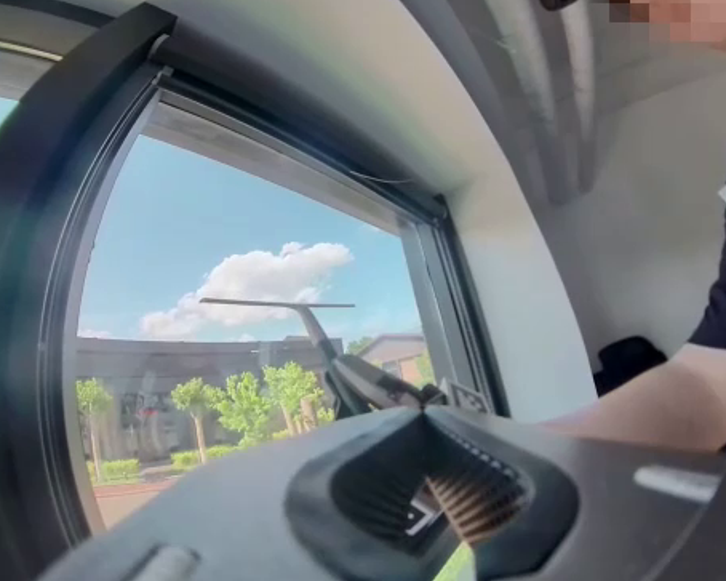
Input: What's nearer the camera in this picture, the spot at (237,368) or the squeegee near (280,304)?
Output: It's the spot at (237,368).
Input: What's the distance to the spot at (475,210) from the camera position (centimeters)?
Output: The depth is 68.3cm.
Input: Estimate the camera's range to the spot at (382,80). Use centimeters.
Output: Roughly 39.4cm from the viewpoint.
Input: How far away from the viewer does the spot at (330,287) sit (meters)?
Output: The spot at (330,287) sits about 0.557m away.
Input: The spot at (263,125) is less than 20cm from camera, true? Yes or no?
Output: No
